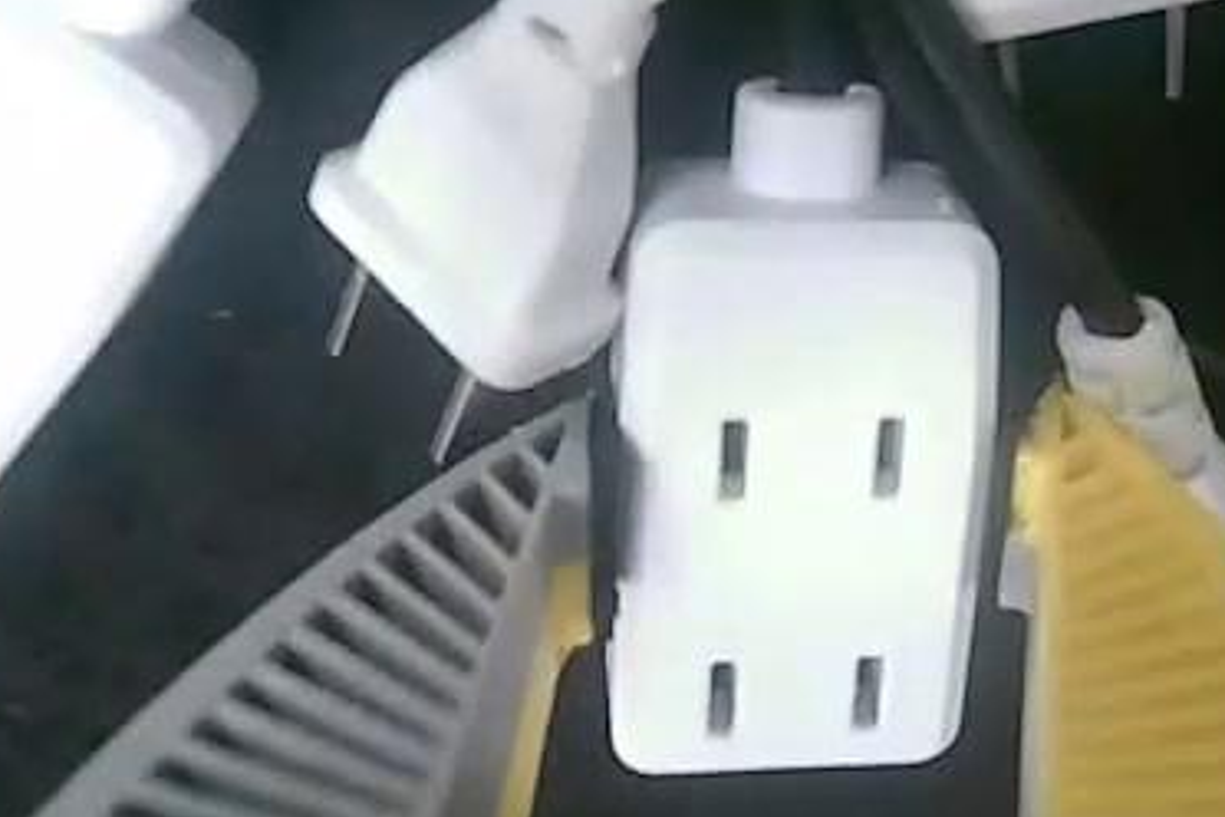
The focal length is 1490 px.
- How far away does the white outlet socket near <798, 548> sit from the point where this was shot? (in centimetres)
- Estimated at 12.3 cm.
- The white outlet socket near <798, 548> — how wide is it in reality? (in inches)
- I'd estimate 1.2 in.
